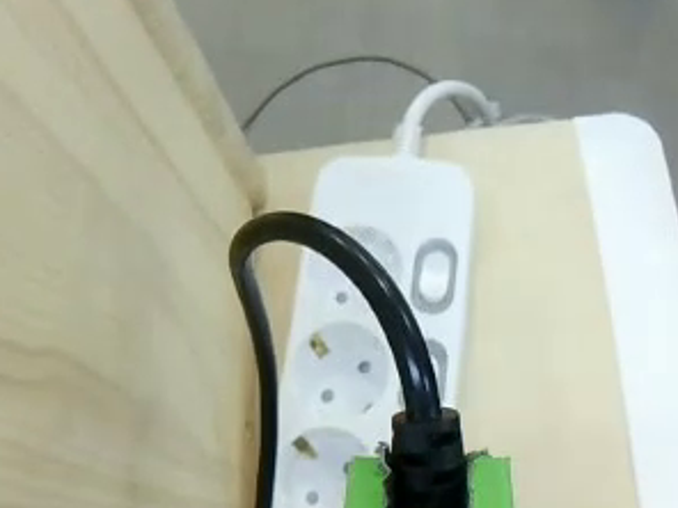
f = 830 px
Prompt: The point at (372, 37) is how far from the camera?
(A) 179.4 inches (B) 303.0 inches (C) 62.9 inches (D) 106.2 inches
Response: C

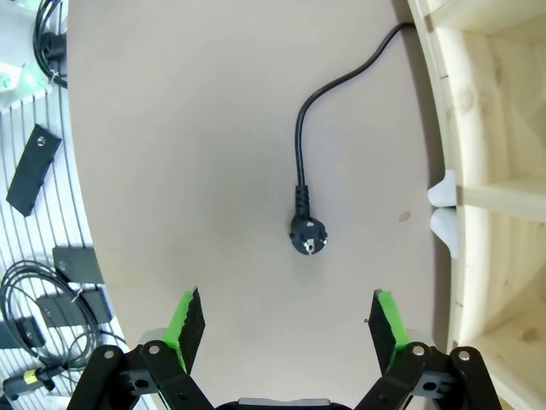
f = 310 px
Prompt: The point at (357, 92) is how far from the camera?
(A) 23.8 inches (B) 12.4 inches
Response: B

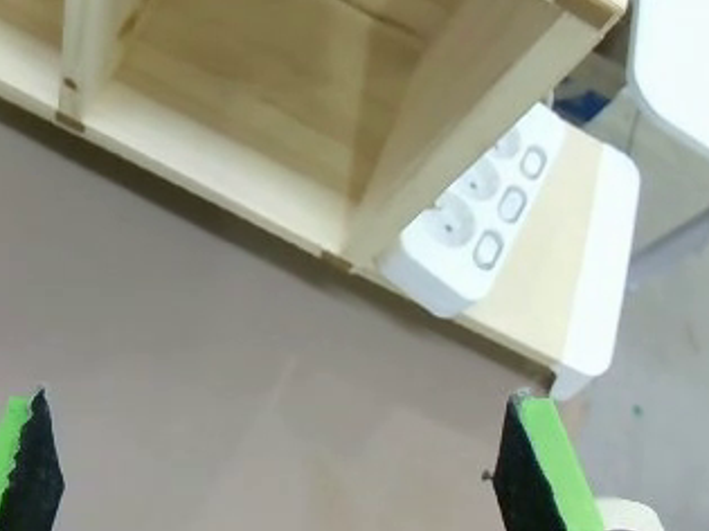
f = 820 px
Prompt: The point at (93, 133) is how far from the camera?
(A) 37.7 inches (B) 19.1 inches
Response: B

